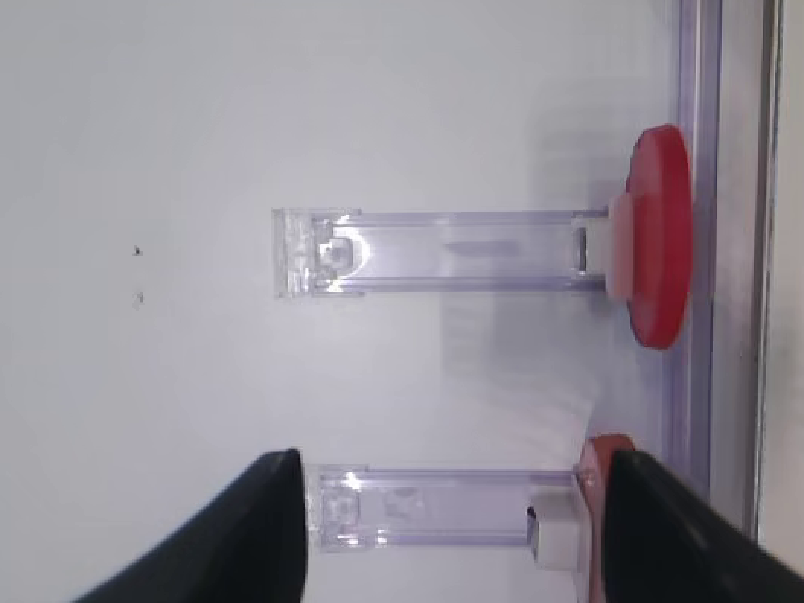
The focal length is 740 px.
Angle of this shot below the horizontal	81°
